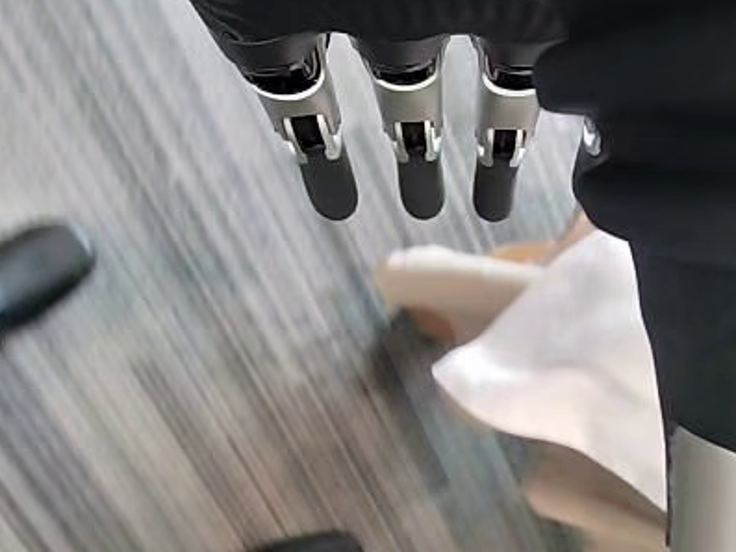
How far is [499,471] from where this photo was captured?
66.9cm

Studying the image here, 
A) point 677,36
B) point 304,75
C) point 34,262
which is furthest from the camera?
point 34,262

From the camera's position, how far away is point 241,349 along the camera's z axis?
0.598 metres

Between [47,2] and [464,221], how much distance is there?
423 millimetres

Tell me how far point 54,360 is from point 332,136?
0.497m

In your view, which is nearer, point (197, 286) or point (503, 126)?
point (503, 126)

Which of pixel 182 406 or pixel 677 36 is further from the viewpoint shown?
pixel 182 406

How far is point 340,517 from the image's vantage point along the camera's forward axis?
2.051 ft

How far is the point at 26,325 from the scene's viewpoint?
531mm

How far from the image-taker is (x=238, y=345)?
0.597 metres

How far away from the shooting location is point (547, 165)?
66.3 centimetres

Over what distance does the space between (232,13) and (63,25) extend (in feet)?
1.786

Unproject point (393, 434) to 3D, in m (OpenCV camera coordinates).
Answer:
(0.030, 0.181, 0.635)

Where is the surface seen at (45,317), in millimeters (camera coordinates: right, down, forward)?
(-281, 39, 558)

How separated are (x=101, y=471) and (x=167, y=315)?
159mm

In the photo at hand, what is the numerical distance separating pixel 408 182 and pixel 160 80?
17.80 inches

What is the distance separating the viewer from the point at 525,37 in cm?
9.1

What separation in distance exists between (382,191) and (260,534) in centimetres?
38.9

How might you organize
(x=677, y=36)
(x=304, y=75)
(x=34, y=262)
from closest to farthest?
1. (x=677, y=36)
2. (x=304, y=75)
3. (x=34, y=262)

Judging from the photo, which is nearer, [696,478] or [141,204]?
[696,478]

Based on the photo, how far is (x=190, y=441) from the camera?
1.937 ft

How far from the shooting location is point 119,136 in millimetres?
569

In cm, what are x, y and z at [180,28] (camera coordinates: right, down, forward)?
(-16.6, -22.5, 57.3)
